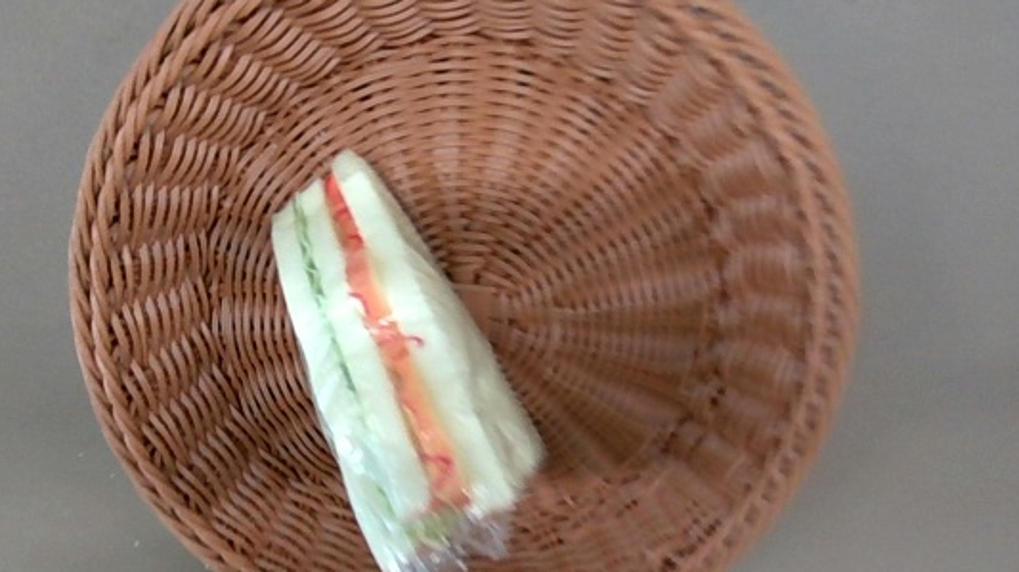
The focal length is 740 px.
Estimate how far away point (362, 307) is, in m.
0.25
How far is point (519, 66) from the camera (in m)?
0.28
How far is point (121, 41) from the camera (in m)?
0.29
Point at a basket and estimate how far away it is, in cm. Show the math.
Pixel: (603, 154)
Opposite edges: (71, 278), (855, 278)
Span in the image = 855 - 71 = 784 px
True span: about 28.6 cm
Depth = focal length * true span / span in the image = 740 * 28.6 / 784 = 27.0 cm
